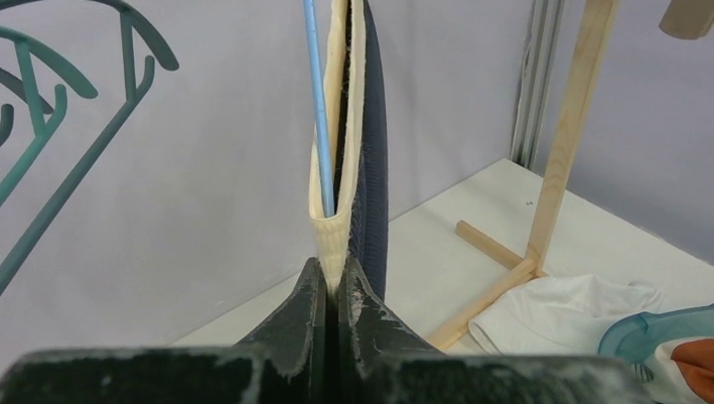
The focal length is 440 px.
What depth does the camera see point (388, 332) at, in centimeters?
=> Measured from the camera, point (388, 332) is 8.4 cm away.
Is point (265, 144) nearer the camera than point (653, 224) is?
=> Yes
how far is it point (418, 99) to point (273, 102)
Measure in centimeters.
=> The actual distance between point (418, 99) and point (273, 102) is close to 23.9 cm.
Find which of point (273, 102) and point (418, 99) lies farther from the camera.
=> In this photo, of point (273, 102) and point (418, 99), the more distant one is point (418, 99).
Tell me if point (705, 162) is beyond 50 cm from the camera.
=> Yes
